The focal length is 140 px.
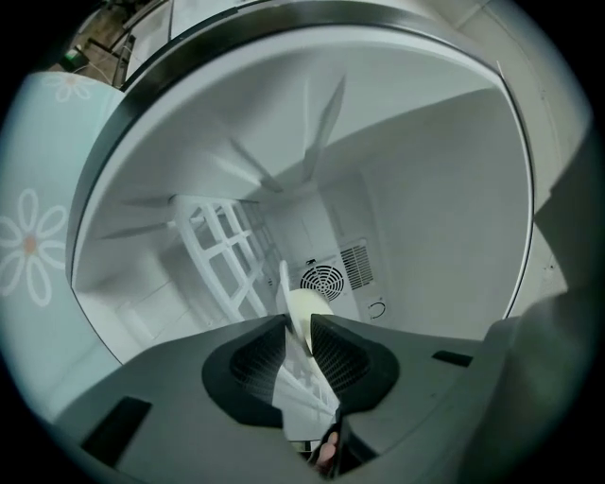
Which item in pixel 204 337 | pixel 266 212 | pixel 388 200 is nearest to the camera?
pixel 204 337

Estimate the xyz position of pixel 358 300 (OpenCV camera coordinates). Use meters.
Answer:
(0.113, 0.118, 0.266)

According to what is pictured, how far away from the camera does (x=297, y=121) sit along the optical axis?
1.89 inches

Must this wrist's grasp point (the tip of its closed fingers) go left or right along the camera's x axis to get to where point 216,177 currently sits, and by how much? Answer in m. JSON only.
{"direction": "left", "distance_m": 0.054}

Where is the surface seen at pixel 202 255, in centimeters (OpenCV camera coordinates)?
(-5.3, 0.7, 6.7)

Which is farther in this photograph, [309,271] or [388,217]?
[309,271]

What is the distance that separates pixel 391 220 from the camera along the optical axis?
18.5cm

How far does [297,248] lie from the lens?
0.783 ft

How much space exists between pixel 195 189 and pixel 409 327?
35.9cm

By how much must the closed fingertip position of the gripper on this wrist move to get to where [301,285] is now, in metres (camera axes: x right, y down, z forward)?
(-0.011, 0.023, 0.136)

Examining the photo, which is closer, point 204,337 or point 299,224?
point 204,337

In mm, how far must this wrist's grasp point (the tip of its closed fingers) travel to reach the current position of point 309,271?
134

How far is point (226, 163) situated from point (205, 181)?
17 millimetres

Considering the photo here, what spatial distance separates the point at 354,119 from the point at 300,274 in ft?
0.738

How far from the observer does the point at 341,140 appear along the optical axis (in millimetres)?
78

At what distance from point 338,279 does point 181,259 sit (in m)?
0.301

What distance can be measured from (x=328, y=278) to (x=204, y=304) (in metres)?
0.251

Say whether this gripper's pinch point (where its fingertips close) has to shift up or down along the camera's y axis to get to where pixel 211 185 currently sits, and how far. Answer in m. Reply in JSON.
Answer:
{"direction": "up", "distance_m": 0.086}

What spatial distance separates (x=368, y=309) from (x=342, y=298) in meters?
0.071

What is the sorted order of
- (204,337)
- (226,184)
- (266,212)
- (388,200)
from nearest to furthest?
(204,337)
(226,184)
(388,200)
(266,212)

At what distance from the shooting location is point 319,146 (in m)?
0.080

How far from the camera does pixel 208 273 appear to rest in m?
0.067

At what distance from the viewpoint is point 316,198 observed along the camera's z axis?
0.221 metres

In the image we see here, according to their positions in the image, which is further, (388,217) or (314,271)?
(314,271)

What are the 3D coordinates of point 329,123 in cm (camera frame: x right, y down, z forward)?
(1.2, -5.6, 5.5)

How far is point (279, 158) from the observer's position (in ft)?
0.251

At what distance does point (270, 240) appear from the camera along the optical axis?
22.1 cm
